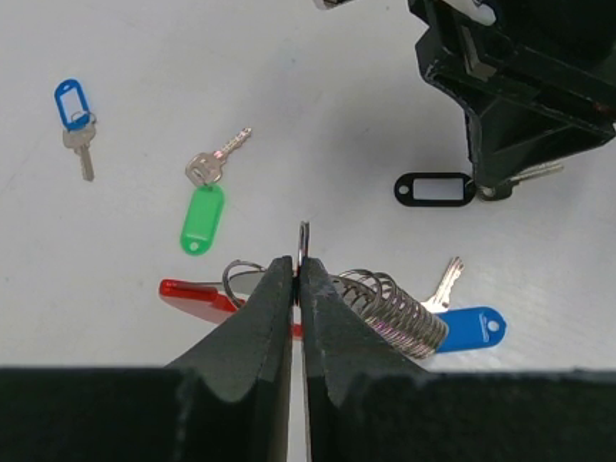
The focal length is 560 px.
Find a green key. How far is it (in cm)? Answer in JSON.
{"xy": [206, 210], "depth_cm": 36.3}
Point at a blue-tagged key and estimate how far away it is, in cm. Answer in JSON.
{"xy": [73, 104], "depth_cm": 42.0}
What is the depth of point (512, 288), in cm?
31.2
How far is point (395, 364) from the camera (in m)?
0.078
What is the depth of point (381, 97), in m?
0.372
